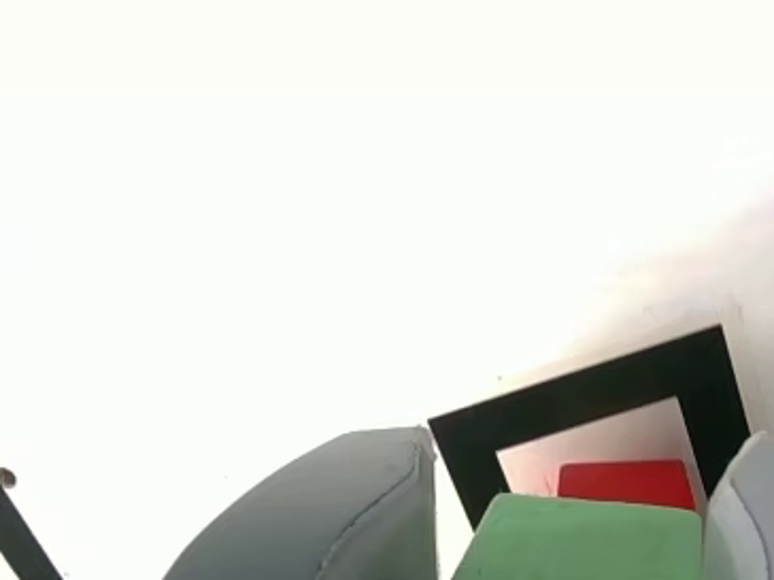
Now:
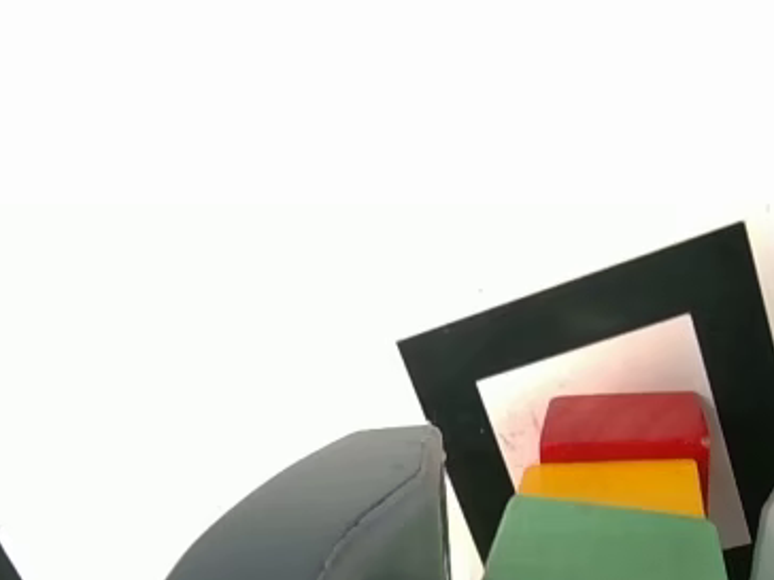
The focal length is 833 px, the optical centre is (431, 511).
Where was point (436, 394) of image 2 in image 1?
[461, 461]
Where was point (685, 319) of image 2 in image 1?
[673, 401]
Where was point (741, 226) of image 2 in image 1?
[718, 328]
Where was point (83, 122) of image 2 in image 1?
[149, 237]
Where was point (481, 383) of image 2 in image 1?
[500, 453]
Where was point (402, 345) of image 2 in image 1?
[432, 422]
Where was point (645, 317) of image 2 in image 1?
[639, 400]
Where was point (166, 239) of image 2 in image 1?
[223, 334]
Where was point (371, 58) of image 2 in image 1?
[404, 190]
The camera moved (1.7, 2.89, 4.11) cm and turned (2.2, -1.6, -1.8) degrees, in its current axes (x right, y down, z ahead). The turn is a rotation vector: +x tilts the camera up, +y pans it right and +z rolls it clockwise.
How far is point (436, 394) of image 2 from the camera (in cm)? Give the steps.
In image 1: (461, 461)
Lens distortion: small
With the camera's turn undone = (461, 461) rotated by (-2.2, 1.6, 1.8) degrees = (485, 494)
Shift in y = 494 - 394 = 100 px
Pixels from centre = 494 - 511 = -17 px
Depth = (focal length * move down - pixels from centre * move ahead) / shift = (833 * 2.89 - (-17) * 4.11) / 100 = (2407.37 - (-69.87)) / 100 = 2477.24 / 100 = 24.8 cm
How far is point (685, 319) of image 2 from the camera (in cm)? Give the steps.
In image 1: (673, 401)
Lens distortion: small
With the camera's turn undone = (673, 401) rotated by (-2.2, 1.6, 1.8) degrees = (700, 441)
Shift in y = 441 - 319 = 122 px
Pixels from centre = 441 - 511 = -70 px
Depth = (focal length * move down - pixels from centre * move ahead) / shift = (833 * 2.89 - (-70) * 4.11) / 122 = (2407.37 - (-287.7)) / 122 = 2695.07 / 122 = 22.1 cm
